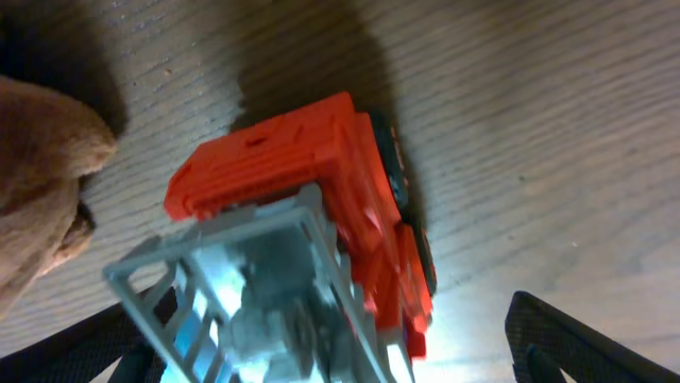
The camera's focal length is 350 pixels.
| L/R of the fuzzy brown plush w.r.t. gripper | left |
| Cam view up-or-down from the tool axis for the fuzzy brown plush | up |
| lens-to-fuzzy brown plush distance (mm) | 103 |
